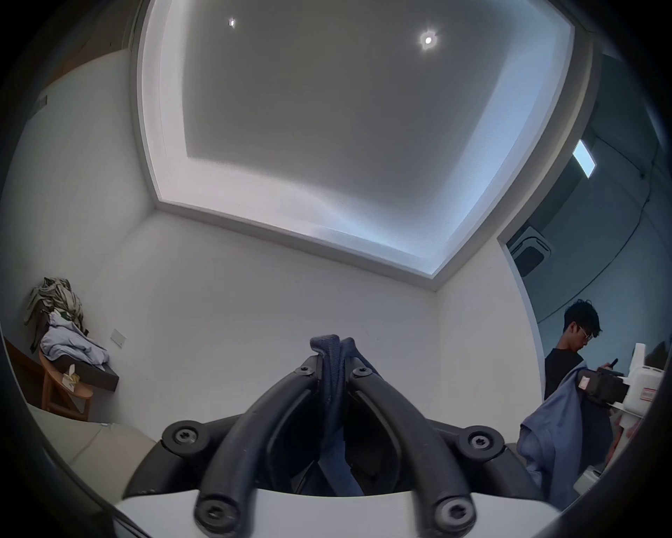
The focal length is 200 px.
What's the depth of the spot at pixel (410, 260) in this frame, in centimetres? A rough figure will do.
It's roughly 183 cm from the lens.
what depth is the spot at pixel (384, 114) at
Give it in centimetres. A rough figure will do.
100 cm, roughly.
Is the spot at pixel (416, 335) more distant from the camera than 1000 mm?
Yes
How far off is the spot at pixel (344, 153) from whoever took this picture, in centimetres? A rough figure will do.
About 128 cm from the camera.
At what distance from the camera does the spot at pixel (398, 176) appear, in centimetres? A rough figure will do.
134 cm.
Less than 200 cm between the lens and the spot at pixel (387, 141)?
Yes
